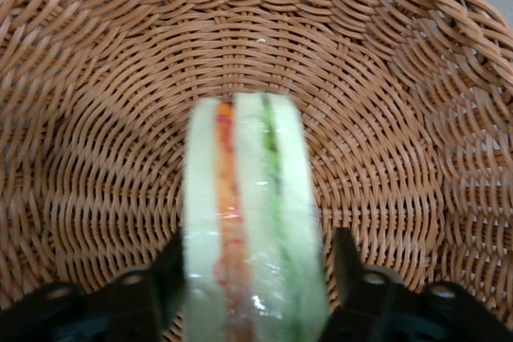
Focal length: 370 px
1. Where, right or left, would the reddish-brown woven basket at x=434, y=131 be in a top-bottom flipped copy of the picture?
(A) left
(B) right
(B)
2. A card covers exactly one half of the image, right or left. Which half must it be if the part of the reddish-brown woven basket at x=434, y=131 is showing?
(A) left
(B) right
(A)
